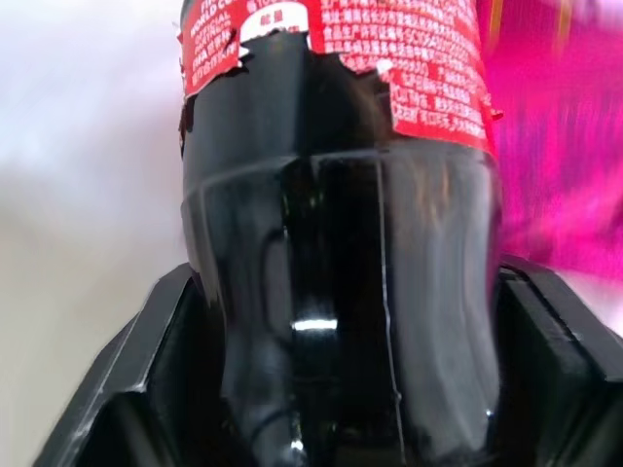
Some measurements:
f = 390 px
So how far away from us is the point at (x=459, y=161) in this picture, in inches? 2.4
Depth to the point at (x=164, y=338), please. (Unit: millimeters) 63
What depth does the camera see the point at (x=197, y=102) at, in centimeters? 6.8
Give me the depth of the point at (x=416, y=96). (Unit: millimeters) 60
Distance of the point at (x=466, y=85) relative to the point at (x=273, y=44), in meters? 0.033
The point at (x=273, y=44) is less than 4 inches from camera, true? yep
